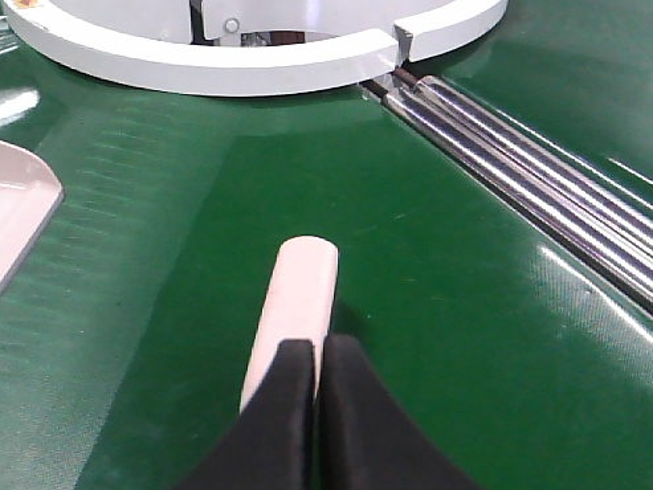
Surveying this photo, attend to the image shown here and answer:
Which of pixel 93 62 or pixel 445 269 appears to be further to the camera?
pixel 93 62

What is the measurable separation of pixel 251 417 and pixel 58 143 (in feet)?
1.74

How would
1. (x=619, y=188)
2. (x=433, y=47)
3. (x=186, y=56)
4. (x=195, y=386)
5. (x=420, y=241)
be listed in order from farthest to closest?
(x=433, y=47), (x=186, y=56), (x=619, y=188), (x=420, y=241), (x=195, y=386)

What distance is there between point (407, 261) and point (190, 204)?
0.578 ft

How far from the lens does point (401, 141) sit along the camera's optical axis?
0.60m

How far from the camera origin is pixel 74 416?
375 mm

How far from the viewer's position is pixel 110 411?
1.241ft

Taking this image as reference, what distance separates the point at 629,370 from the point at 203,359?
0.27 m

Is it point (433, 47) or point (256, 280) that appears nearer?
point (256, 280)

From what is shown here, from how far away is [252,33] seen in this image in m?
1.17

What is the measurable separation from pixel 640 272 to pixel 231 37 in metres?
0.87

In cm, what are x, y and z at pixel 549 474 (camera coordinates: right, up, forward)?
(12.0, -12.4, 36.4)

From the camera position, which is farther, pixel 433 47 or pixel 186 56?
pixel 433 47

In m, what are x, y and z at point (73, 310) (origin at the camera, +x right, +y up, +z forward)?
(-0.166, -0.043, 0.432)

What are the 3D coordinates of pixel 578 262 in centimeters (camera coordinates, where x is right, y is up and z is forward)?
(18.5, -1.3, 49.0)

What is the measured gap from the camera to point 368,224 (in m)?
0.51

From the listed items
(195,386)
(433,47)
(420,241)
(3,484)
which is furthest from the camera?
(433,47)

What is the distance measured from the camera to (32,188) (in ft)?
1.67

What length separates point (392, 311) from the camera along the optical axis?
0.45 m

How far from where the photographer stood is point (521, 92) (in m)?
0.69

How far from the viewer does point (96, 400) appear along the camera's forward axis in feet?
1.26

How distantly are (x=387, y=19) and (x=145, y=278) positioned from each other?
77.4 cm

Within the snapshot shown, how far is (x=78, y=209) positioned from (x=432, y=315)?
28.0 cm
